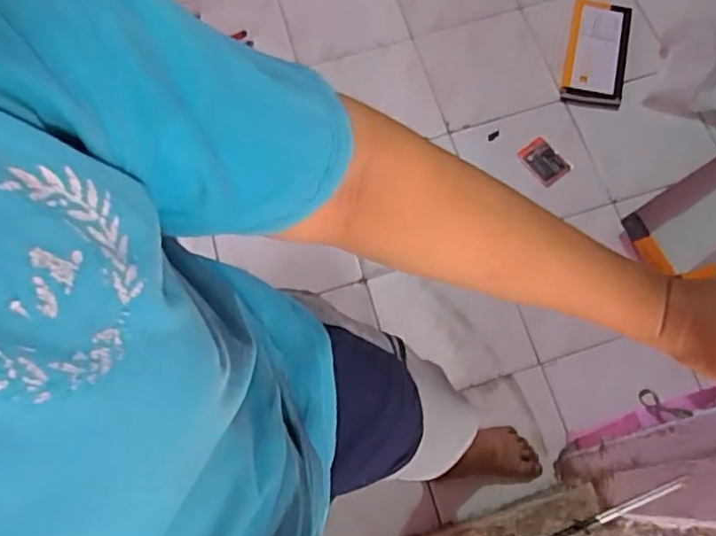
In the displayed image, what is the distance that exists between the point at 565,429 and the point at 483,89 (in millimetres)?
872

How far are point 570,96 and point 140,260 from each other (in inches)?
58.31

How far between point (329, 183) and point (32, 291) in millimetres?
179

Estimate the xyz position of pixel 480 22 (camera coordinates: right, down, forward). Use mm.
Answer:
(325, -637, 1629)

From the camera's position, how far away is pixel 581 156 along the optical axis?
152.8 centimetres

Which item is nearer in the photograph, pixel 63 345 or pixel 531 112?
pixel 63 345

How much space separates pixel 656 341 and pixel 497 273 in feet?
0.381

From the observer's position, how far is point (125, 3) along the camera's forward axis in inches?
9.33

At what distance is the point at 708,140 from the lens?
1394mm

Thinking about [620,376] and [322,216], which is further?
[620,376]

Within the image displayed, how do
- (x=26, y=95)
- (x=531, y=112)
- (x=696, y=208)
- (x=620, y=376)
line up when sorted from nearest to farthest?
(x=26, y=95) < (x=620, y=376) < (x=696, y=208) < (x=531, y=112)

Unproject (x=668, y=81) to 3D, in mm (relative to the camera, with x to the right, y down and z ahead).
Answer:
(762, -458, 1479)

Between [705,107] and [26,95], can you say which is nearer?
[26,95]

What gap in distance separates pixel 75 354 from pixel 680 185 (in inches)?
58.41

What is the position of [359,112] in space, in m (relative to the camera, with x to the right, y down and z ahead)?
(0.003, -0.091, 0.375)

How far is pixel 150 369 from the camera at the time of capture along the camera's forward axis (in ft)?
0.761

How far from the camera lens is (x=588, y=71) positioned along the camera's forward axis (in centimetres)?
150.3

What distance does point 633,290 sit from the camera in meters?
0.396

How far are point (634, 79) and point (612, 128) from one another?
0.442ft

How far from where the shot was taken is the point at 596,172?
1505 millimetres

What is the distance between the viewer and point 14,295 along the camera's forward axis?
19.6cm

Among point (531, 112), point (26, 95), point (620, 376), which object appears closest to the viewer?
point (26, 95)

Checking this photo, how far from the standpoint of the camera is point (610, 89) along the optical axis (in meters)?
1.485
